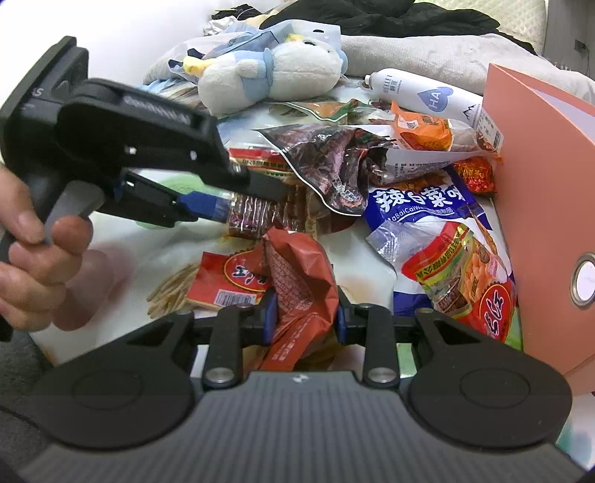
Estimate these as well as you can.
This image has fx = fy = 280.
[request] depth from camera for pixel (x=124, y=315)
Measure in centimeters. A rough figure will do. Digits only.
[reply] 16
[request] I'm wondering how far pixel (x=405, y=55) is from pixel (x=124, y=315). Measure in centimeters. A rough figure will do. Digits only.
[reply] 57
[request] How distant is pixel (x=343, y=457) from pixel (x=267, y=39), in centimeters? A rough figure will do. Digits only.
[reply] 47
